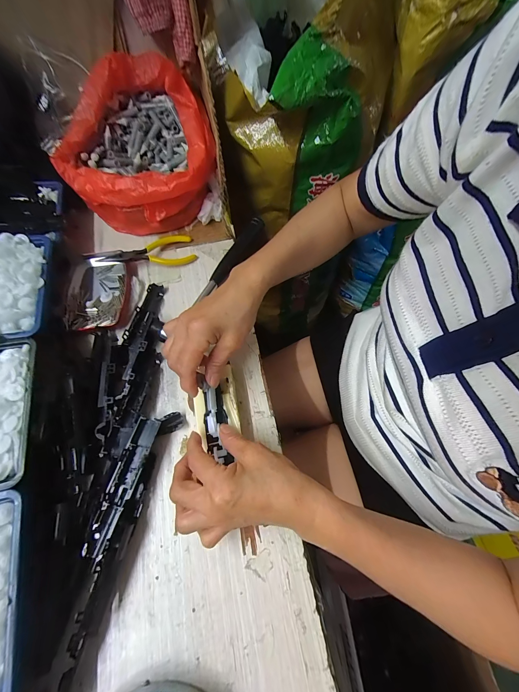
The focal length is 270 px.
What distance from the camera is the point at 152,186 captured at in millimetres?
342

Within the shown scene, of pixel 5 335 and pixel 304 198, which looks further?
pixel 304 198

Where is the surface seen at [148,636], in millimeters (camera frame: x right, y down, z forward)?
(-96, 250, 232)

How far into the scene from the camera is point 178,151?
16.07 inches

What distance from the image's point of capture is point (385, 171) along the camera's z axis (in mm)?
254

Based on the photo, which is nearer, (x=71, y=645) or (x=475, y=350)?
(x=475, y=350)

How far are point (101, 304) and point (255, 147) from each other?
31.9 cm

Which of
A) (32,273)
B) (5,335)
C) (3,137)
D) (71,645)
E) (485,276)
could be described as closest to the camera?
(485,276)

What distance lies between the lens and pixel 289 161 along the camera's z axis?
39.5cm

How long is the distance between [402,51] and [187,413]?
56.5 cm

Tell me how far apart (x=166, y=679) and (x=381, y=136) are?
2.371ft

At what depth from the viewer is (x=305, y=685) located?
0.722 feet

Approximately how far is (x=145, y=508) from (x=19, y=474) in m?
0.11

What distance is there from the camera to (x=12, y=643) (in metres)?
0.19

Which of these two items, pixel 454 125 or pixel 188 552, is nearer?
pixel 454 125

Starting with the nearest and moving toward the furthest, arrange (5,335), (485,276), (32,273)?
(485,276) → (5,335) → (32,273)

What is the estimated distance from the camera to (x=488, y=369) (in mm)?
180

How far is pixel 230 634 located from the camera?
0.23 m

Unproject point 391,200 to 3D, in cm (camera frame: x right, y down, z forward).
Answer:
(13.0, -14.3, 26.5)

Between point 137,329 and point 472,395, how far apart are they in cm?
34.8

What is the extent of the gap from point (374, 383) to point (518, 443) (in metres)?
0.17

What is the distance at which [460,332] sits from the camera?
199mm

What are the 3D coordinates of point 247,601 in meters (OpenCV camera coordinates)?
(-0.011, 0.229, 0.241)
